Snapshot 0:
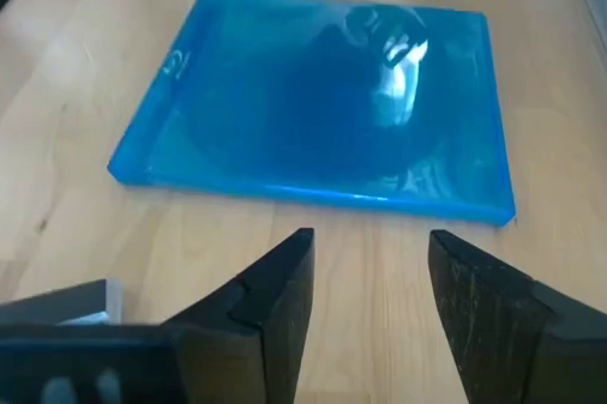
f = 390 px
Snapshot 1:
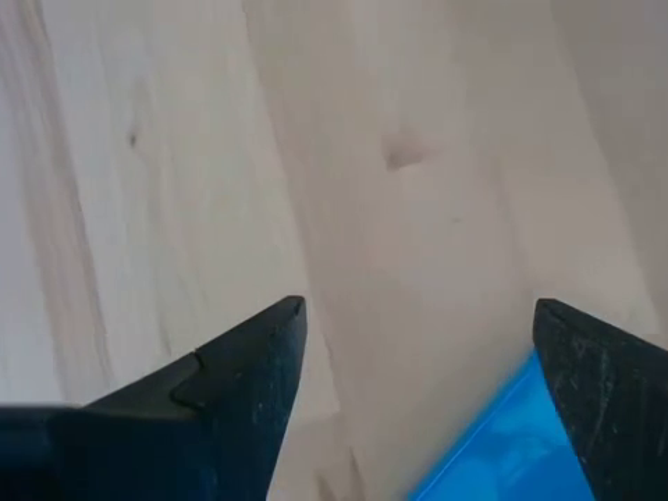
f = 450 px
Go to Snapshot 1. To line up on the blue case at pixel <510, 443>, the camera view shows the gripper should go down.
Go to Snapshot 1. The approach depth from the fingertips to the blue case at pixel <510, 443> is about 4.3 cm.
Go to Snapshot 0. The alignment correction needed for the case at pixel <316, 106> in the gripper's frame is 2.3 cm left and 2.5 cm up.
